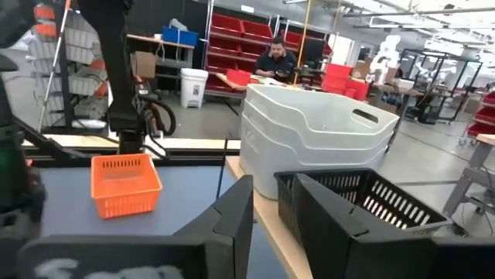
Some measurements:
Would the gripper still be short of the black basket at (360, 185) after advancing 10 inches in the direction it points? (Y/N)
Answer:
N
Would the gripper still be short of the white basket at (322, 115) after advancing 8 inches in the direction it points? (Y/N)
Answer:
Y
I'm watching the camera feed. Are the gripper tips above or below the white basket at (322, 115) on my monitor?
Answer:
below
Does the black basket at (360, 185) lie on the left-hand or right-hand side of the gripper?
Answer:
right
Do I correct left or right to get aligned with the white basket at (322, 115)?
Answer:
right
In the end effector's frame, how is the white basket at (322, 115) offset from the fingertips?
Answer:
4.7 inches to the right; 2.2 inches down; 13.1 inches forward
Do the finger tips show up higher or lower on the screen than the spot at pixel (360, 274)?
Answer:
higher
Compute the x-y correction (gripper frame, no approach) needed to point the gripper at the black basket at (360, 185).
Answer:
5.5 inches to the right; 4.7 inches down
